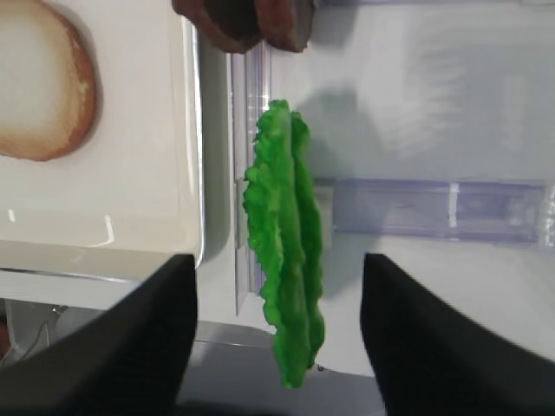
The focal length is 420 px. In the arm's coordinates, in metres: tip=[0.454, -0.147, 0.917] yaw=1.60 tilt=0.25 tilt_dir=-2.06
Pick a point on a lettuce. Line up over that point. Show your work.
Lettuce: pixel (286, 251)
Going straight down, the gripper lands at: (307, 222)
Offset right in the image ~ -0.005 m
Offset up in the image ~ -0.008 m
Image right, in the arm's axes = (cos(yaw), sin(yaw)) = (cos(1.60), sin(1.60)) = (-0.029, 1.000)
Image up, in the arm's axes = (-sin(yaw), cos(yaw)) = (-1.000, -0.029)
Move = offset right * image right + offset up * image up = -0.005 * (-0.029, 1.000) + (-0.008) * (-1.000, -0.029) = (0.008, -0.005) m
New position = tip + move = (0.454, -0.147) + (0.008, -0.005) = (0.462, -0.152) m
Length of the move = sqrt(0.008**2 + (-0.005)**2) = 0.009 m
Lined up to begin with (within 0.02 m)? 0.009 < 0.02, so yes
